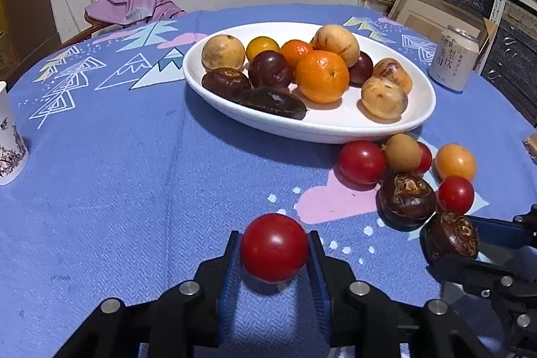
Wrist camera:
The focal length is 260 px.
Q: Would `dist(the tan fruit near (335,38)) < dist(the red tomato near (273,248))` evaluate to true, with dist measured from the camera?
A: No
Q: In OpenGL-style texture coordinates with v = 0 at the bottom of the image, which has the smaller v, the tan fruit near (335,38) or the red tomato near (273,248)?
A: The red tomato
